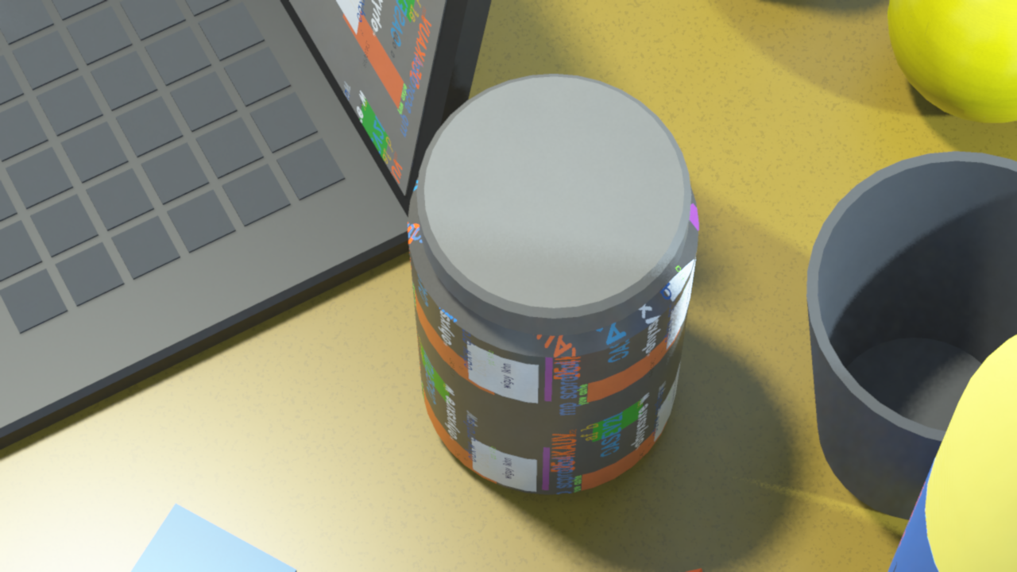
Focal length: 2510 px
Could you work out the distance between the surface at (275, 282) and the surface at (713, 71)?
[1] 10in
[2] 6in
2
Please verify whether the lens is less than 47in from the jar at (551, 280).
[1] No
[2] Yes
2
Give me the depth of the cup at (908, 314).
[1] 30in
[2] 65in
1
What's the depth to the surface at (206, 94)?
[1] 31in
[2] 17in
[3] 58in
1
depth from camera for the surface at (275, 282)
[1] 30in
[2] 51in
1
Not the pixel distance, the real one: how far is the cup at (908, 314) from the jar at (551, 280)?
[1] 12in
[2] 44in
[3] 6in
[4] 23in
3
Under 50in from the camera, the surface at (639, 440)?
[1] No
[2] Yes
2
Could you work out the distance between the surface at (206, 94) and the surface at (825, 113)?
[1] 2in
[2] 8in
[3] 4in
2
